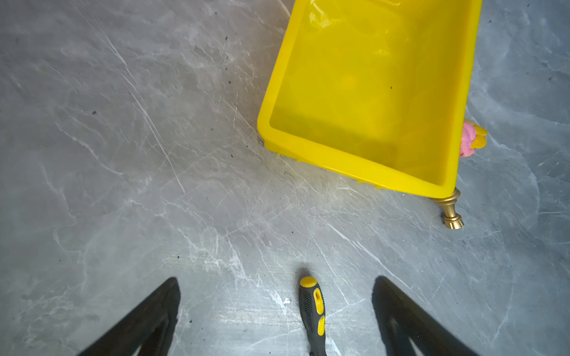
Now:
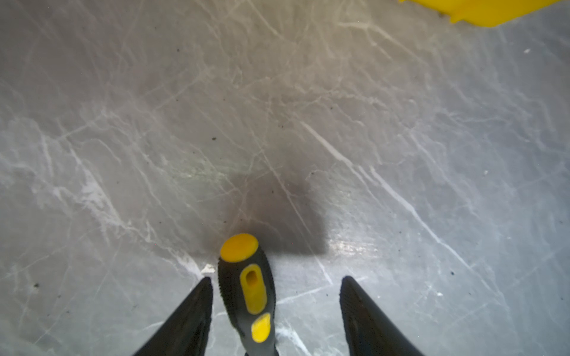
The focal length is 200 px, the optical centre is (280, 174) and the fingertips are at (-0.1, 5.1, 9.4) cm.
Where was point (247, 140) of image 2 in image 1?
[306, 232]
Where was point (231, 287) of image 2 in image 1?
[308, 301]
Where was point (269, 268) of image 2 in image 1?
[321, 293]
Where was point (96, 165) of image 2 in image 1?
[239, 247]
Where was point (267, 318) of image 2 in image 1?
[323, 319]
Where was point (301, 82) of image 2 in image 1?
[326, 208]
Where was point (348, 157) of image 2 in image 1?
[347, 237]
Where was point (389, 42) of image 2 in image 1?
[356, 193]
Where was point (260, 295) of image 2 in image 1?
[321, 305]
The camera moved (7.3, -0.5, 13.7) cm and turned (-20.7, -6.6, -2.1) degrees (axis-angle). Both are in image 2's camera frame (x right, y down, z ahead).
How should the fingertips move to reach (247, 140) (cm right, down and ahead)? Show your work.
In image 1: (306, 232)
Lens distortion: small
With the camera's turn undone = (306, 232) rotated by (20.7, 6.6, 2.1) degrees = (328, 160)
Parallax in x = 328 - 247 = 81 px
Pixels from centre = 328 - 280 = 48 px
Depth = (focal length · move right - pixels from centre · move ahead) / parallax = (200 · 7.3 - 48 · 13.7) / 81 = (1460 - 657.6) / 81 = 802.4 / 81 = 9.9 cm
Right of the camera = (x - centre x) · depth / focal length = (247 - 280) · 9.9 / 200 = -1.6 cm
Down from the camera = (y - centre y) · depth / focal length = (140 - 174) · 9.9 / 200 = -1.7 cm
Offset = (right, down, depth) - fingertips = (-1.6, -1.7, 9.9) - (-0.1, 5.1, 9.4) = (-1.5, -6.8, 0.5) cm
Would closing now pinch that exact spot? no
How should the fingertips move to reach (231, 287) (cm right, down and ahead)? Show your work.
In image 1: (308, 301)
Lens distortion: small
With the camera's turn undone = (308, 301) rotated by (20.7, 6.6, 2.1) degrees = (324, 218)
Parallax in x = 324 - 231 = 93 px
Pixels from centre = 324 - 280 = 44 px
Depth = (focal length · move right - pixels from centre · move ahead) / parallax = (200 · 7.3 - 44 · 13.7) / 93 = (1460 - 602.8) / 93 = 857.2 / 93 = 9.2 cm
Right of the camera ≈ -2.2 cm
Down from the camera ≈ 4.9 cm
Offset = (right, down, depth) - fingertips = (-2.2, 4.9, 9.2) - (-0.1, 5.1, 9.4) = (-2.1, -0.2, -0.2) cm
Would closing now pinch that exact spot? maybe
